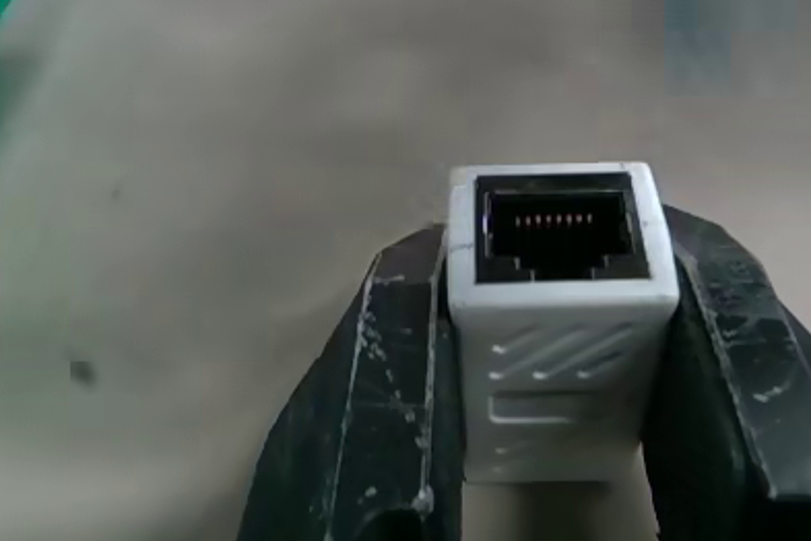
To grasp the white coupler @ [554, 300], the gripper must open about 20 mm.
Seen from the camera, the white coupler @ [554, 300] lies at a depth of 74 mm.
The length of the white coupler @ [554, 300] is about 34 mm.
